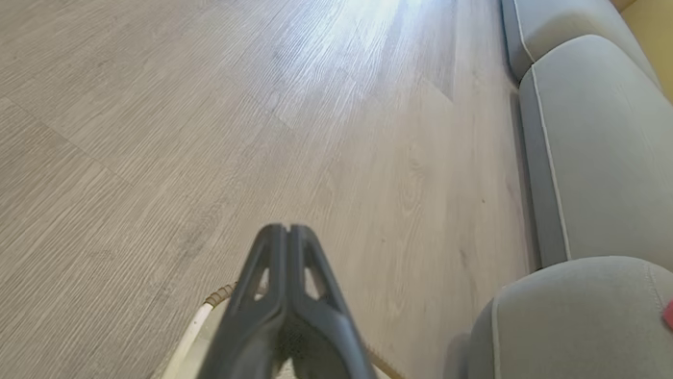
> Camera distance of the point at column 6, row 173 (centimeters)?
49cm.
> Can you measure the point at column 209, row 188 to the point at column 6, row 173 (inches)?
10in.
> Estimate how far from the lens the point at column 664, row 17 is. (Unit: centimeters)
232cm.
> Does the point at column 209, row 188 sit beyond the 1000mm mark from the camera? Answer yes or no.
No.
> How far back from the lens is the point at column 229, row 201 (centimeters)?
68cm.
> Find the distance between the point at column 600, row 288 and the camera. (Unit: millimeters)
644mm.
